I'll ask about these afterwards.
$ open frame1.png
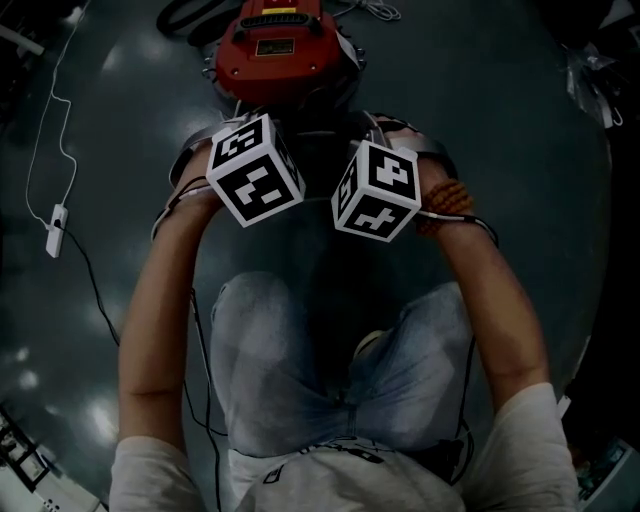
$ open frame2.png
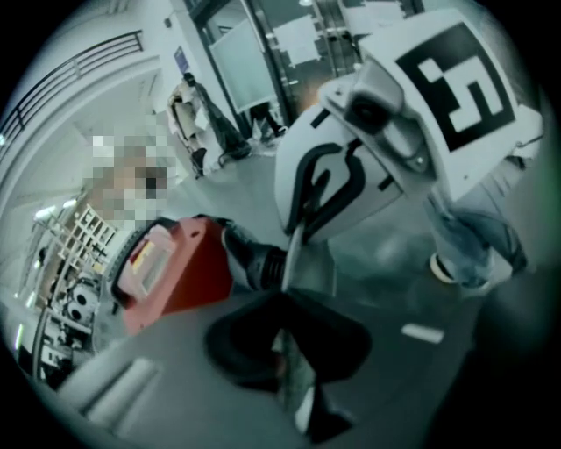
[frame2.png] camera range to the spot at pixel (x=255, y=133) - 142.8 cm
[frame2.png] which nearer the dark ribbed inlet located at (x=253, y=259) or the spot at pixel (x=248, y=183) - the dark ribbed inlet located at (x=253, y=259)
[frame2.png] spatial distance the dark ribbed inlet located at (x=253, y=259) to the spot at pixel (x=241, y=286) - 4.1 cm
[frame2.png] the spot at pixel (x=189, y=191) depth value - 167.7 cm
